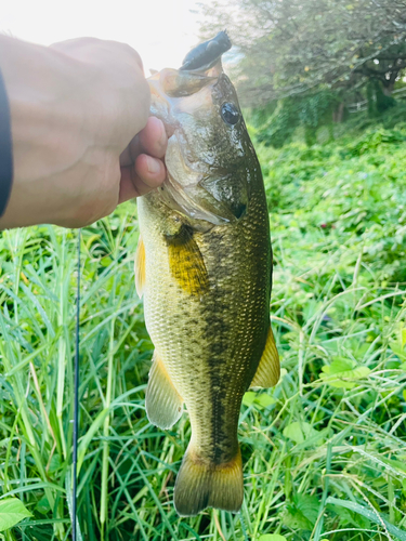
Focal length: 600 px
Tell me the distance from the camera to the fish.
40.8 cm
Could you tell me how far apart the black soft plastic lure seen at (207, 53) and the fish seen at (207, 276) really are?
14.2 cm
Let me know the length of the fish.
31.3 cm
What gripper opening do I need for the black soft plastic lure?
1.5 cm
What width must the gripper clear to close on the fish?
9.0 cm
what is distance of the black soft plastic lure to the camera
36.6 cm
